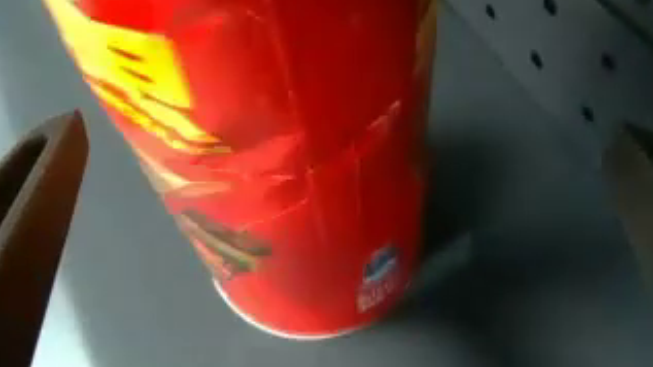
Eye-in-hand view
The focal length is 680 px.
In the real scene, the point at [188, 347] and the can at [262, 54] are separated by 14.5 cm, point to point.
Along the camera's viewing axis, the can at [262, 54] is 9.8 cm out.
The range from the camera to the point at [581, 310] is 21.3 cm.
When the point at [139, 75] and the point at [505, 324] are compared by distance to the camera, the closer is the point at [139, 75].
From the point at [139, 75] to the point at [491, 335] it is 14.8 cm.
In camera coordinates, the point at [188, 347] has a depth of 21.9 cm.
From the lens, the point at [400, 73] is about 11.9 cm away.
Between the point at [239, 81] and the point at [491, 335], the nearer to the camera turns out to be the point at [239, 81].
